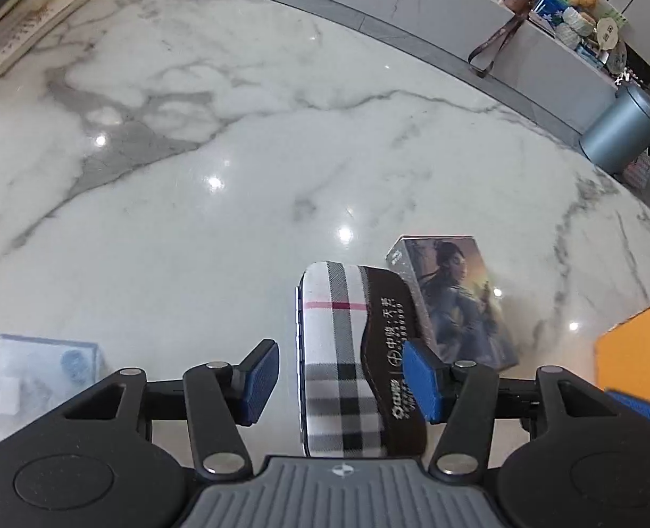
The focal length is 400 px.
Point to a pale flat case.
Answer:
(43, 377)

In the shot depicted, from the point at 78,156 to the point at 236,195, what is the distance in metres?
0.107

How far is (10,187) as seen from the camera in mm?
182

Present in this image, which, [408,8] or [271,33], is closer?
[271,33]

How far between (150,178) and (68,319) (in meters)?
0.096

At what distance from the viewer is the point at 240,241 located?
217mm

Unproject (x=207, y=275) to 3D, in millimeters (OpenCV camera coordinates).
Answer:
(-61, 6, 201)

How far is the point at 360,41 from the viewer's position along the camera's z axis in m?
0.383

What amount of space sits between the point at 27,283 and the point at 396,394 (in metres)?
0.194

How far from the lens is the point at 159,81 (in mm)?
260

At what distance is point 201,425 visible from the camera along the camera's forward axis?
0.244 ft

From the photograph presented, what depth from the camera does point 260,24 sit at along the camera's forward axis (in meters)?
0.342

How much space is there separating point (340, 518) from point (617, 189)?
1.921 feet

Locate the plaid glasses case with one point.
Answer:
(349, 361)

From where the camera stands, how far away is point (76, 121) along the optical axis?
21.9cm

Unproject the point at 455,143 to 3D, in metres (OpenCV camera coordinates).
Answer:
(0.116, -0.109, 0.337)

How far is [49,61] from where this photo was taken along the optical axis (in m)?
0.237

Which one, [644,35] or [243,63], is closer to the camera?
[243,63]

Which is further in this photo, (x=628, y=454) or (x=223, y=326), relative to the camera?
(x=223, y=326)
